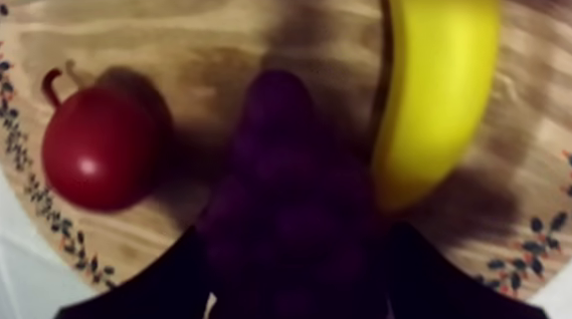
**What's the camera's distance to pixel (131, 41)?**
It's 14.0 centimeters away.

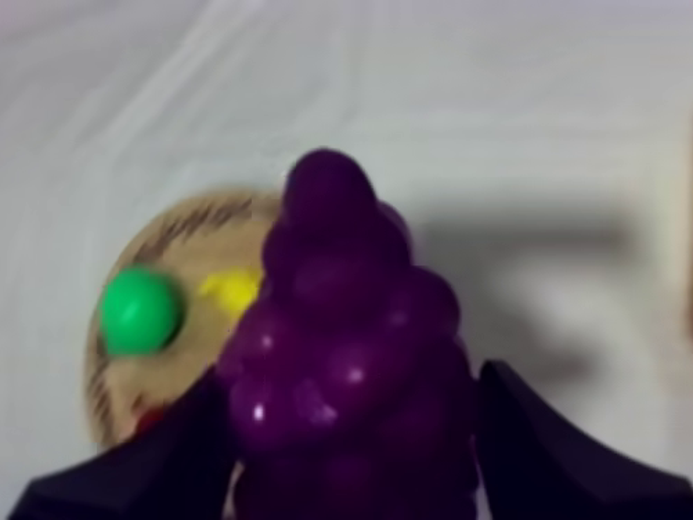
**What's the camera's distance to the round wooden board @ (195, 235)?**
It's 42.4 centimeters away.

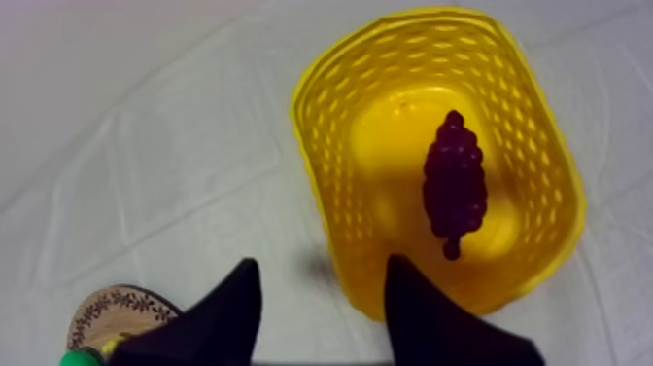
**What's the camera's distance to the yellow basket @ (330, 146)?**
It's 32.1 centimeters away.

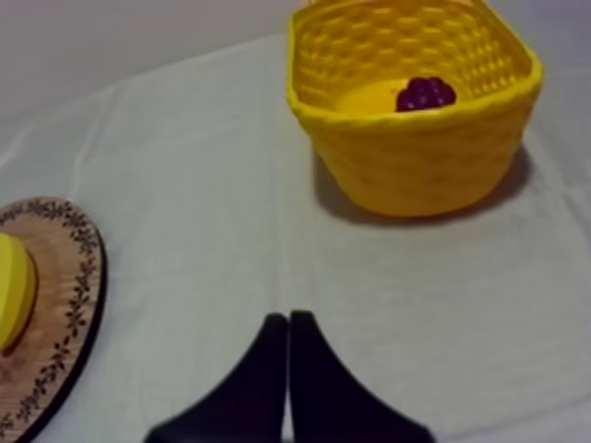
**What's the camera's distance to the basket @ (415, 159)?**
It's 27.9 centimeters away.

